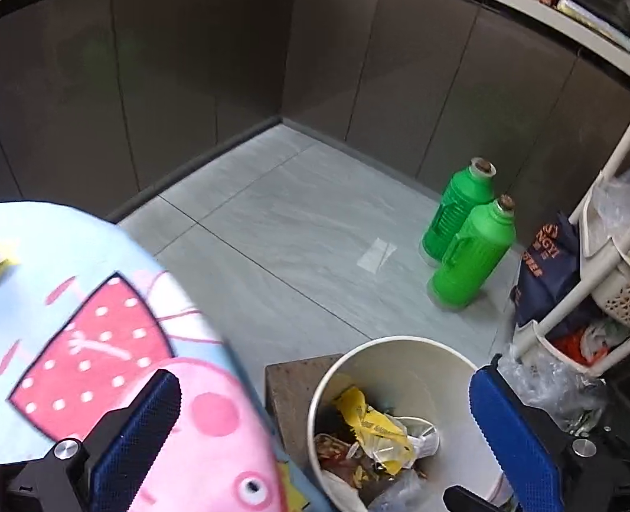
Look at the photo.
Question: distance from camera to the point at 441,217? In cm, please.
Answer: The camera sees the point at 441,217 at a depth of 94.4cm.

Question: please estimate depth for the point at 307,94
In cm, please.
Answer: The camera is separated from the point at 307,94 by 130.3cm.

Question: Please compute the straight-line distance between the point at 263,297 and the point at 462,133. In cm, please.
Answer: A straight line from the point at 263,297 to the point at 462,133 would be 78.6cm long.

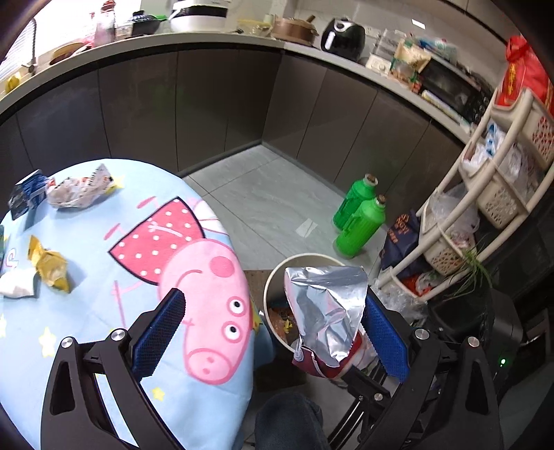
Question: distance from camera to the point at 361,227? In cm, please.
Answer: The camera sees the point at 361,227 at a depth of 84.7cm.

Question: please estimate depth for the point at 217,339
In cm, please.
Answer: The camera is separated from the point at 217,339 by 18.6cm.

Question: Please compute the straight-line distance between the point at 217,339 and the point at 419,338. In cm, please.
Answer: A straight line from the point at 217,339 to the point at 419,338 would be 17.8cm long.

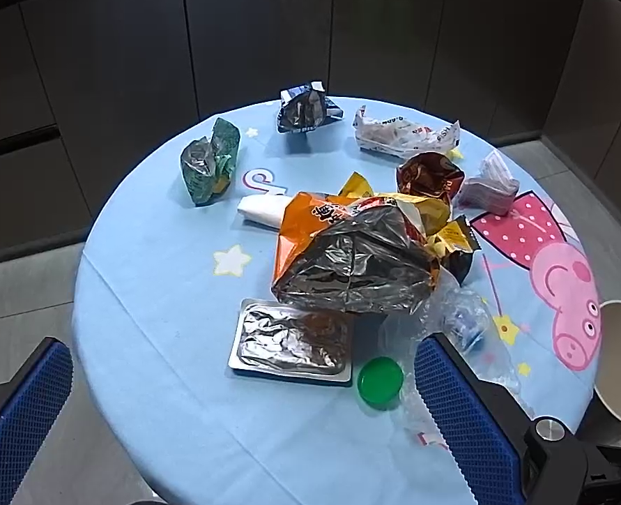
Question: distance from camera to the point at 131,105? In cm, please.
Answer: The camera sees the point at 131,105 at a depth of 87.2cm.

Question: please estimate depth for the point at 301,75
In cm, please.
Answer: The camera is separated from the point at 301,75 by 99.0cm.

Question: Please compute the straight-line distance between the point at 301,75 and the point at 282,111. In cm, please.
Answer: A straight line from the point at 301,75 to the point at 282,111 would be 57.2cm long.

